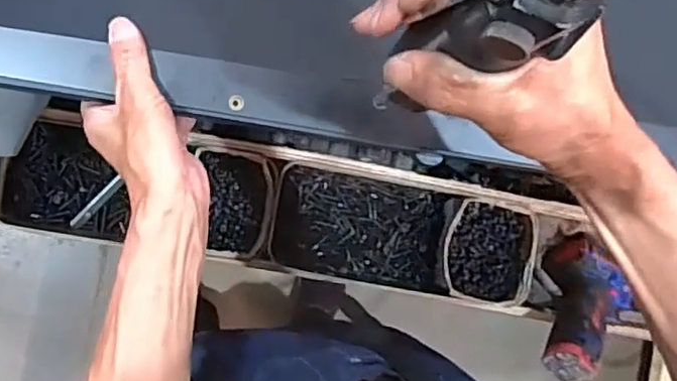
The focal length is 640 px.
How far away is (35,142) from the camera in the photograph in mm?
703

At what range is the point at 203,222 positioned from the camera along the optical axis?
1.424 ft

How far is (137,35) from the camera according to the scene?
0.436 m

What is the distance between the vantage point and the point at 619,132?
328mm

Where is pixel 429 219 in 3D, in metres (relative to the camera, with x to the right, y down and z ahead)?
(0.105, 0.033, 0.824)

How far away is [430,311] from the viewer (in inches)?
60.72

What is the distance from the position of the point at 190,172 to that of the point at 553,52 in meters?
0.241

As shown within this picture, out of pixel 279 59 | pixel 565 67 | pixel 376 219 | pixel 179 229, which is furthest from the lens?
pixel 376 219

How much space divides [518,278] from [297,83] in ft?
1.487

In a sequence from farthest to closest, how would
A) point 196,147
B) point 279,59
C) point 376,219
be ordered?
point 376,219
point 196,147
point 279,59

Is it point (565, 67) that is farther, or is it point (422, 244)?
point (422, 244)

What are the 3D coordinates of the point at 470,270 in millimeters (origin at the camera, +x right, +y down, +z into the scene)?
(152, 94, 825)

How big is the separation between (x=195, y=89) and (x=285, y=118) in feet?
0.231

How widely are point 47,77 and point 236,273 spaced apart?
36.77 inches

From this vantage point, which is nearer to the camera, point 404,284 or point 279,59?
point 279,59

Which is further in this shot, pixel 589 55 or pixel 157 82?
pixel 157 82

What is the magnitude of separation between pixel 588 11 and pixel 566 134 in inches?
3.06

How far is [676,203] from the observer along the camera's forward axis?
0.339 m

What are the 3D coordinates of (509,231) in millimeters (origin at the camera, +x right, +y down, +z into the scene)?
(198, 46, 831)

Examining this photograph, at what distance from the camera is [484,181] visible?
798 mm

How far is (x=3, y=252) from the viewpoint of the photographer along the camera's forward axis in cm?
123.3

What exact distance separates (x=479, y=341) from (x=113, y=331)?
4.056ft

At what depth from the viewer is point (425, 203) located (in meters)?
0.823
